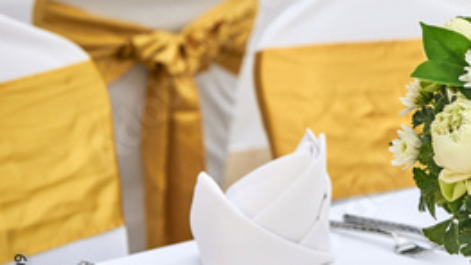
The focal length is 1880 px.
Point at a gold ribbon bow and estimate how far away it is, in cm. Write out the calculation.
Position in the image: (162, 91)
Endpoints: (153, 29), (186, 238)
Span in the image = sqrt((186 - 153)^2 + (238 - 29)^2) = 212 px
Real span ≈ 32.9 cm
Distance = focal length * real span / span in the image = 1880 * 32.9 / 212 = 291.8 cm
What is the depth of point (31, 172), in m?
2.209
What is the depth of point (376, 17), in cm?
255.2
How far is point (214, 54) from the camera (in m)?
2.958
